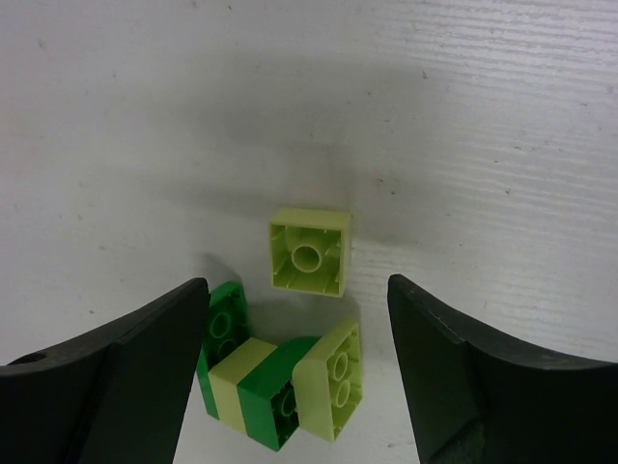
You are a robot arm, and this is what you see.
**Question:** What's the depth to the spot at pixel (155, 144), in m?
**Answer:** 0.179 m

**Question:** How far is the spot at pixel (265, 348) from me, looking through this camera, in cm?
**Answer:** 19.3 cm

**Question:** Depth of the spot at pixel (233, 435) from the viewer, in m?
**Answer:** 0.241 m

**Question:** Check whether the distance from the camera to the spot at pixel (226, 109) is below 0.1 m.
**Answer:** nope

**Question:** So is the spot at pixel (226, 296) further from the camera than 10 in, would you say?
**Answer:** nope

